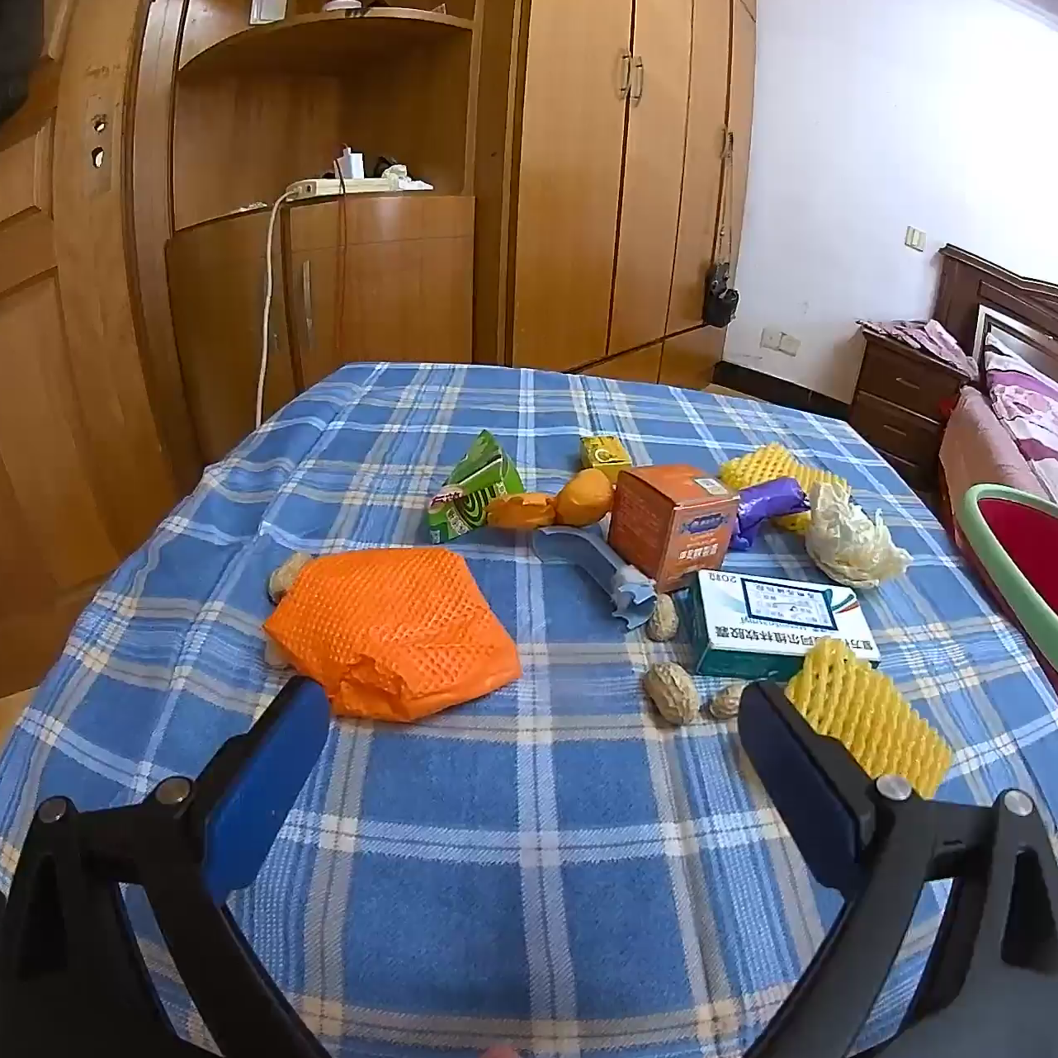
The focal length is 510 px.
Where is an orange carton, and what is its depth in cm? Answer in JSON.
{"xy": [673, 515], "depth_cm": 21.2}
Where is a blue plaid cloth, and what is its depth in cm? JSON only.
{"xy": [540, 869], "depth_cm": 13.5}
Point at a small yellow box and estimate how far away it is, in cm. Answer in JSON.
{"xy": [600, 451], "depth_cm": 32.7}
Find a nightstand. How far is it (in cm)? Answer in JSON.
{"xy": [907, 392], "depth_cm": 144.9}
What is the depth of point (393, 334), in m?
0.809
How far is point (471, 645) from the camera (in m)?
0.182
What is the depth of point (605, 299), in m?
1.141
